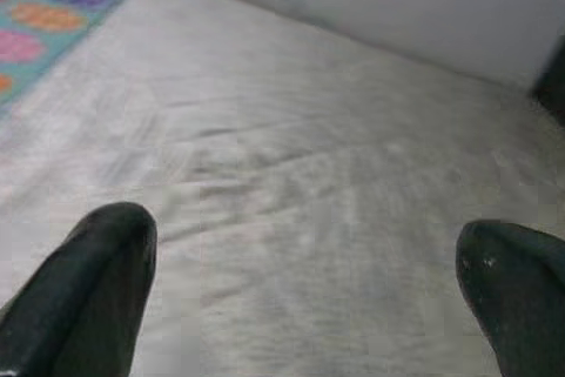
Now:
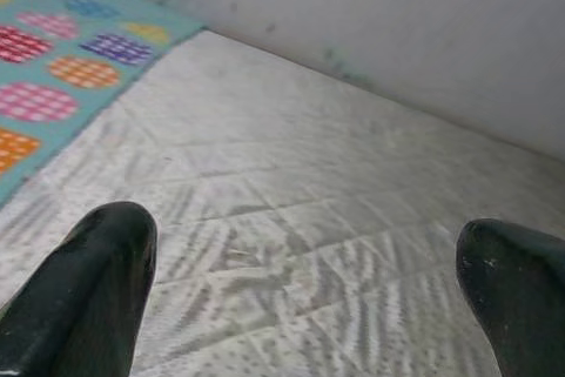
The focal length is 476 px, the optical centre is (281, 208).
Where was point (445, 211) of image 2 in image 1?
[400, 133]
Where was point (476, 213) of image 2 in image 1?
[429, 134]
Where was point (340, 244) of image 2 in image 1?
[299, 160]
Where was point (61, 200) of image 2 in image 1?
[37, 127]
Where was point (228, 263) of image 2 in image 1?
[197, 176]
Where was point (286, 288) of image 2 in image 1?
[249, 194]
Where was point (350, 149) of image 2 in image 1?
[309, 81]
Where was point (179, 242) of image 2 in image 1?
[150, 160]
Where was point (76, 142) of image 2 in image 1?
[45, 79]
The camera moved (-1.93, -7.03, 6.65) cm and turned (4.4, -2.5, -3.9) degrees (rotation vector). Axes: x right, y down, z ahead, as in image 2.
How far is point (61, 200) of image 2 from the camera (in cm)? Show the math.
Same point in image 1: (37, 127)
Lens distortion: small
Without the rotation = (37, 127) rotated by (-4.4, 2.5, 3.9) degrees = (70, 150)
Parallax in y = 150 - 200 = -50 px
Pixels from centre = 150 - 208 = -58 px
Depth = (focal length · move down - pixels from centre · move ahead) / parallax = (476 · (-7.03) - (-58) · 6.65) / (-50) = (-3346.28 - (-385.7)) / (-50) = -2960.58 / (-50) = 59.2 cm
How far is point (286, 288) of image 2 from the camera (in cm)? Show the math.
Same point in image 1: (249, 194)
Lens distortion: small
Without the rotation = (249, 194) rotated by (-4.4, 2.5, 3.9) degrees = (270, 229)
Parallax in y = 229 - 288 = -59 px
Pixels from centre = 229 - 208 = 21 px
Depth = (focal length · move down - pixels from centre · move ahead) / parallax = (476 · (-7.03) - 21 · 6.65) / (-59) = (-3346.28 - 139.65) / (-59) = -3485.93 / (-59) = 59.1 cm
